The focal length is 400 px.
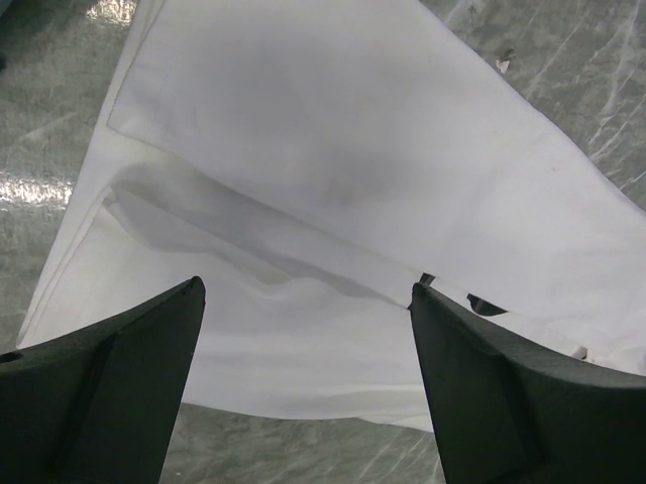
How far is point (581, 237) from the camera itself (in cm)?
29.8

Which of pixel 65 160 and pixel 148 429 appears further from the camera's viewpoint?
pixel 65 160

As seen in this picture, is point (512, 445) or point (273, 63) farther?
point (273, 63)

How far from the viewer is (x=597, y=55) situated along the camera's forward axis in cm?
23.5

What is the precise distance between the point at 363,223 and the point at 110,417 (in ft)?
0.555

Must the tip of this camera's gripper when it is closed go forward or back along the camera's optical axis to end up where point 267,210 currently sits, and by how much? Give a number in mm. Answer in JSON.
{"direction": "forward", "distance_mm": 59}

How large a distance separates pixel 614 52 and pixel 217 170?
9.72 inches

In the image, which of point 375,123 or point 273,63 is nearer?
point 273,63

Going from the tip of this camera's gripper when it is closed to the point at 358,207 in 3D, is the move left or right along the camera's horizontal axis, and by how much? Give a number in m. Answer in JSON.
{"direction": "right", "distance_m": 0.027}

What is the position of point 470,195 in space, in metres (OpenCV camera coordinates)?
(0.094, -0.031, 0.247)

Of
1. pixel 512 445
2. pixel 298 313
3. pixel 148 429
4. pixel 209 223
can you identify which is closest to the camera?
pixel 512 445

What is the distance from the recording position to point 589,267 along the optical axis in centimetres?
31.7

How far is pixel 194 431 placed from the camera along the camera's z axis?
256 millimetres

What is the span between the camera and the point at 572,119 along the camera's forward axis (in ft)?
0.816

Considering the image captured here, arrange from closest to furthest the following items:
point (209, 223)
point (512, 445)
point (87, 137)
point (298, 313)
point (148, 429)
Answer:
point (512, 445) → point (148, 429) → point (87, 137) → point (209, 223) → point (298, 313)

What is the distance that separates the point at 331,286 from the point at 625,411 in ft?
0.648

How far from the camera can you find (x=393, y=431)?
1.064 ft

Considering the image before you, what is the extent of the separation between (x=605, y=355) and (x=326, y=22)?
1.309 feet

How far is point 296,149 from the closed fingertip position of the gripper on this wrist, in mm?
83

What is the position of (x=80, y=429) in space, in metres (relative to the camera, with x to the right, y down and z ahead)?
(-0.047, 0.036, 0.076)

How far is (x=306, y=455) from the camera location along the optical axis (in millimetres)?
302

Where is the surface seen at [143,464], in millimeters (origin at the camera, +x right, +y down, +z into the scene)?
(-46, 57, 102)

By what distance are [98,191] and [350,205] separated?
0.126 m

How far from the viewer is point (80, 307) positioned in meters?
0.198

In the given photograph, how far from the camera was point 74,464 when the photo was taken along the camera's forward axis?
76 millimetres

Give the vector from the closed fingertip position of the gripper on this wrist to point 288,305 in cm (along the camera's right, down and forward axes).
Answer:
(-1.4, 1.9, 8.8)

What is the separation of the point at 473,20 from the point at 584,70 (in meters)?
0.089
